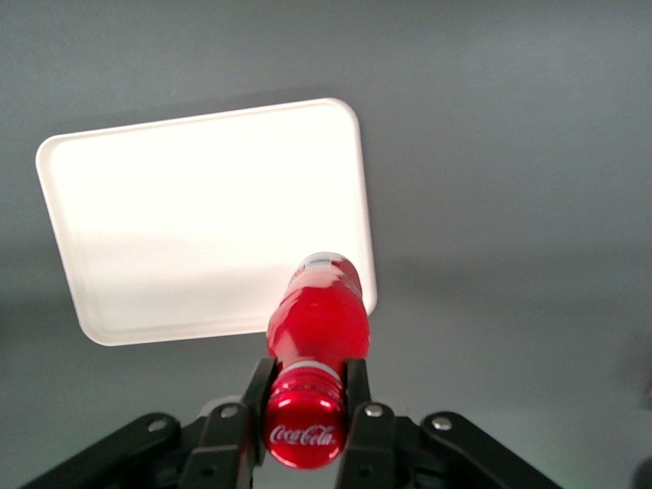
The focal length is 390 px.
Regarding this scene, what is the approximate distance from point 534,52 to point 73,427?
0.740 metres

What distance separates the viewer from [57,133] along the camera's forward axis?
45.4 cm

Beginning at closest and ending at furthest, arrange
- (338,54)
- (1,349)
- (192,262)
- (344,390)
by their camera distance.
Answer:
1. (344,390)
2. (338,54)
3. (192,262)
4. (1,349)

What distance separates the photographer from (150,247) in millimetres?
477

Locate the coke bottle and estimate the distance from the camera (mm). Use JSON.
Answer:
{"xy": [316, 338], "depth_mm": 167}

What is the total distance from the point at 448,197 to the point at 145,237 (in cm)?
36.4

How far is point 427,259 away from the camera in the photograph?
18.66 inches

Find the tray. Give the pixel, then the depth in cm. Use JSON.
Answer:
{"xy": [153, 246], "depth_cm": 47.7}

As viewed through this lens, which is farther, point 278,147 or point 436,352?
point 436,352

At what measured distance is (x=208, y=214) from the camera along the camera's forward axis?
46.7 centimetres

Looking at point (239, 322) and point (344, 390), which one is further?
point (239, 322)

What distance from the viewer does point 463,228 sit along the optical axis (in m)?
0.465

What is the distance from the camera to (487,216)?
18.16 inches

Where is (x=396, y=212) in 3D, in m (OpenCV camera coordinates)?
(0.083, -0.037, 0.463)

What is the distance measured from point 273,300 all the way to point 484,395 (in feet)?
0.989

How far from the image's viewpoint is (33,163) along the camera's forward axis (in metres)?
0.462

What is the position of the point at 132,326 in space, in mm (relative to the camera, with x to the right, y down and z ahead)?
(-246, 104, 499)

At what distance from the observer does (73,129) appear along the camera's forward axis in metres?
0.452

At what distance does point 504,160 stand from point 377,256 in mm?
184
